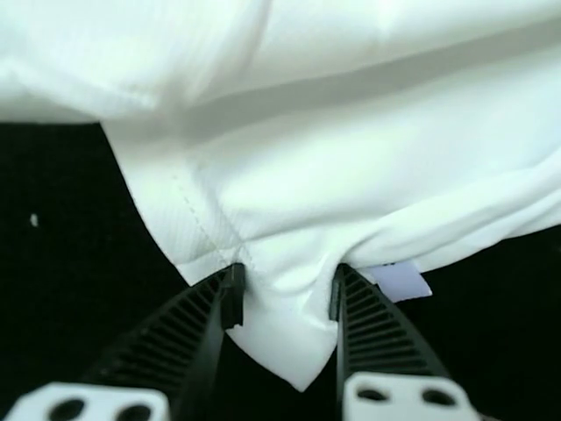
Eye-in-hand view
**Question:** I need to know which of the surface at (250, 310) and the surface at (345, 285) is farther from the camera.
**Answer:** The surface at (250, 310)

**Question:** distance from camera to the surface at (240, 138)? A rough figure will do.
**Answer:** About 12 centimetres

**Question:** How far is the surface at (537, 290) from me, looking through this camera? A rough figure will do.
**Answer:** About 14 centimetres

